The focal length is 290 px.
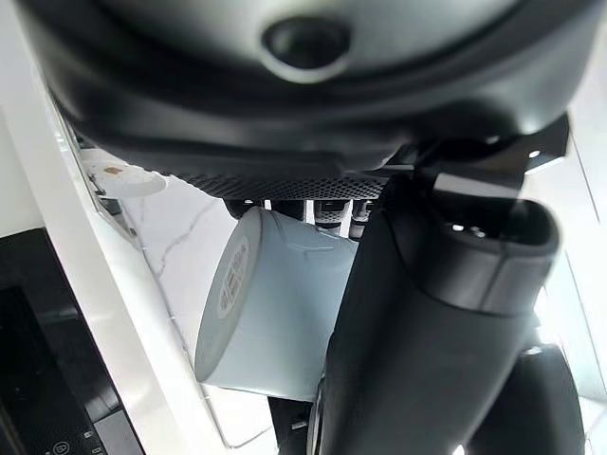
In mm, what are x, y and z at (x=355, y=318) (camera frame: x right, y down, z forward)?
(10, 21, 75)

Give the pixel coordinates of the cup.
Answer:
(275, 314)

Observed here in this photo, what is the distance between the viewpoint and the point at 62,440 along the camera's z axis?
1.013ft

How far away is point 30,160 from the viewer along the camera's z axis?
30.5cm

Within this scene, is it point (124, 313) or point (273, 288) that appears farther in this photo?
point (124, 313)

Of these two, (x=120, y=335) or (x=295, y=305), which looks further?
(x=120, y=335)

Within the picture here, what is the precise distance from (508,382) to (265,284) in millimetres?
71

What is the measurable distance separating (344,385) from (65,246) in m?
0.359

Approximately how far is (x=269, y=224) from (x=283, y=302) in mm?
28

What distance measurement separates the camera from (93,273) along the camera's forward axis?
1.038 ft

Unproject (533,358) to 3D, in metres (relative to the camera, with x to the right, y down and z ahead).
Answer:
(0.053, 0.029, 0.070)

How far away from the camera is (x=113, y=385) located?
31.7cm

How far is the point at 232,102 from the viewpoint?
4.8cm

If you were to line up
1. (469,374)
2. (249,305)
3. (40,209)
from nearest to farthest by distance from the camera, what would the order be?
(469,374)
(249,305)
(40,209)

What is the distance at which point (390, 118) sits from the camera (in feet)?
0.160

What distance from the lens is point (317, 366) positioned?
0.313 feet

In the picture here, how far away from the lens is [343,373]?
0.256ft
